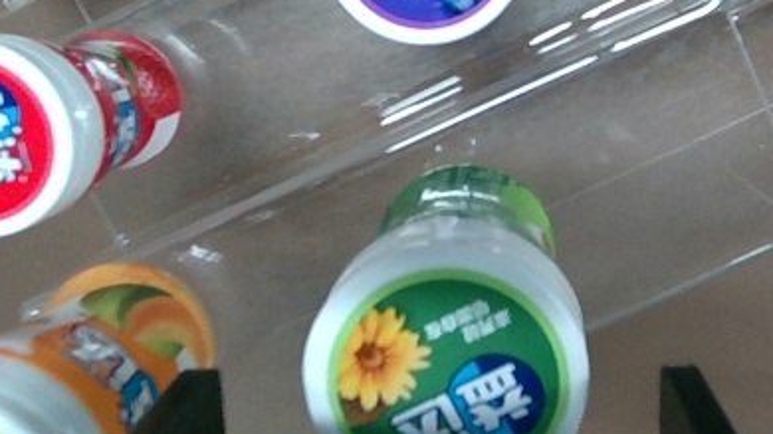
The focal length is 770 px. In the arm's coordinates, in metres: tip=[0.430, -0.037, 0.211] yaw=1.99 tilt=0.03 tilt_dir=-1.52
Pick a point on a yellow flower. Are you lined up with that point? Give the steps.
Yellow flower: pixel (379, 359)
Spot straight below the gripper: (448, 376)
Error right in the image ≈ -0.012 m
Error up in the image ≈ 0.008 m
Image right, in the arm's axes = (cos(yaw), sin(yaw)) = (cos(1.99), sin(1.99)) = (-0.407, 0.913)
Image up, in the arm's axes = (-sin(yaw), cos(yaw)) = (-0.913, -0.407)
Move = error right * image right + error up * image up = -0.012 * (-0.407, 0.913) + 0.008 * (-0.913, -0.407) = (-0.002, -0.014) m
Target = tip + move = (0.430, -0.037) + (-0.002, -0.014) = (0.428, -0.051) m
Length of the move = sqrt((-0.002)^2 + (-0.014)^2) = 0.014 m
Lined up (within 0.02 m)? 0.014 < 0.02, so yes
